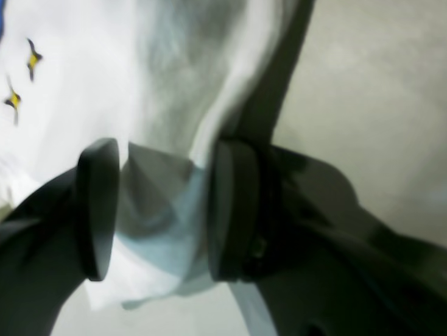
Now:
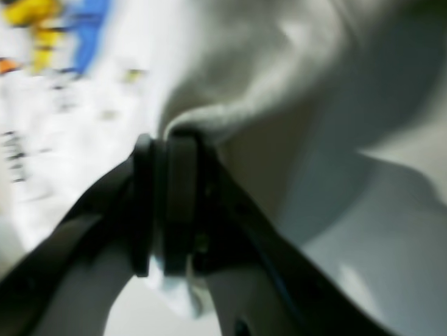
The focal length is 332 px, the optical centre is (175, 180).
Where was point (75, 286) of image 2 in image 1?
on the gripper
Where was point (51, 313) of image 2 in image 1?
on the gripper
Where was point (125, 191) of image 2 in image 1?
on the gripper
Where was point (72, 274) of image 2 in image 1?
on the gripper
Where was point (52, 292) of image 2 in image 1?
on the gripper
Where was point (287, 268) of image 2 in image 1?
on the gripper
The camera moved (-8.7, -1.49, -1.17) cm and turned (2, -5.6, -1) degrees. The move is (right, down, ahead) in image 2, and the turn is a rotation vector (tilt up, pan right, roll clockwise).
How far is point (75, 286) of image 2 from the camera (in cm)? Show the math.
Match in image 1: it moves with the camera, so can't triangulate
Depth ≈ 6.8 cm
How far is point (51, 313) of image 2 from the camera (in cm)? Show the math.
Match in image 1: it moves with the camera, so can't triangulate
Depth ≈ 5.9 cm
